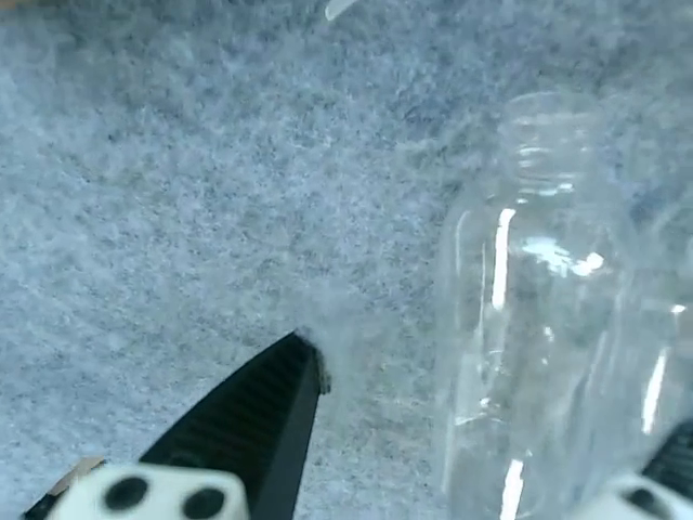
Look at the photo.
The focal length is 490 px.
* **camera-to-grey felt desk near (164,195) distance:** 13.8 cm
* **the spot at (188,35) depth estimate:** 11.3 cm
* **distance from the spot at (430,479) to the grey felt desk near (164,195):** 14.2 cm
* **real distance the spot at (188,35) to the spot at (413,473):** 16.6 cm
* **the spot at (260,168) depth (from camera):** 12.9 cm
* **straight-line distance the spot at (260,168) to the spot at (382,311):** 5.6 cm
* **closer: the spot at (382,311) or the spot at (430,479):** the spot at (382,311)
